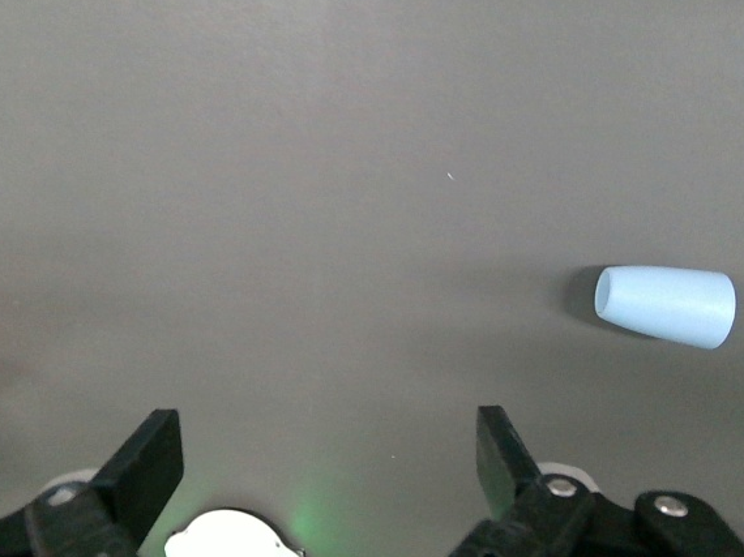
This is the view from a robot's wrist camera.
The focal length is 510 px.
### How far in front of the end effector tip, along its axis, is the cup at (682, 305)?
309 mm

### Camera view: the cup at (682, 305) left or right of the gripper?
right

